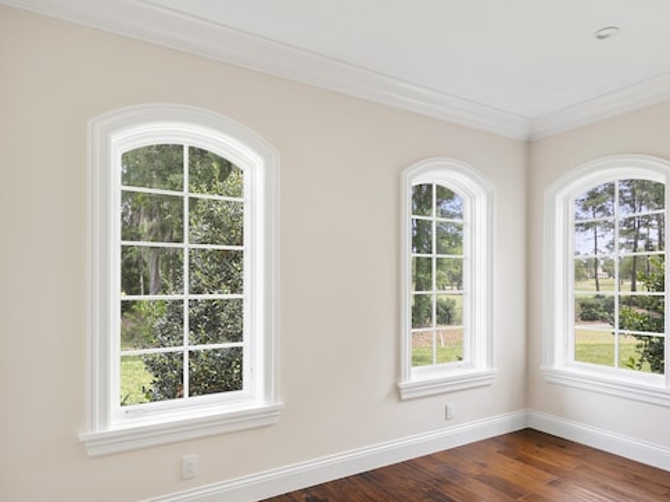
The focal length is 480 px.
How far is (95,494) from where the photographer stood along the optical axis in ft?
7.90

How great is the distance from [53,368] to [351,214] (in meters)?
1.96

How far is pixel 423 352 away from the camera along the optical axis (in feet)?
12.5

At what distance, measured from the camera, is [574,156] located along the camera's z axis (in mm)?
3993

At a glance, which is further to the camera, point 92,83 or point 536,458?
point 536,458

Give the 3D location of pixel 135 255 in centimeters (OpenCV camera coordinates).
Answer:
(-112, 3, 269)

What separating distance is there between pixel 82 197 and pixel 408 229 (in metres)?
2.16

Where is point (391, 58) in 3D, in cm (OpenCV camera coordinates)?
(37, -123, 311)

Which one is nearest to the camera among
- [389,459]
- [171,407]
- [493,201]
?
[171,407]

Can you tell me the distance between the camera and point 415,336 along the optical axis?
148 inches

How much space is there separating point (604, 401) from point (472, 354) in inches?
41.3

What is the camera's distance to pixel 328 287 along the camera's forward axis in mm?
3184

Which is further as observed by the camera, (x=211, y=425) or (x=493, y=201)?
(x=493, y=201)

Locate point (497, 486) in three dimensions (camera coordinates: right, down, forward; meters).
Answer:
(1.06, 1.54, 3.06)

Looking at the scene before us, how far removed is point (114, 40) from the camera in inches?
101

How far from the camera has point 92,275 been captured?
2.44 m

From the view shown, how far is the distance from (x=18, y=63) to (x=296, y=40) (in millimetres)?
1441

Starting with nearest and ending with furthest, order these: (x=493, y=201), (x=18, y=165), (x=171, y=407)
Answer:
(x=18, y=165) < (x=171, y=407) < (x=493, y=201)

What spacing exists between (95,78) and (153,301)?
1219 millimetres

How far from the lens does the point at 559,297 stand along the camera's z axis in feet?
13.6

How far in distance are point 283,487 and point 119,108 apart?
2.40m

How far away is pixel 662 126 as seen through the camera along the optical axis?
342cm

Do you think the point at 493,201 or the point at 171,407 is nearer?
the point at 171,407
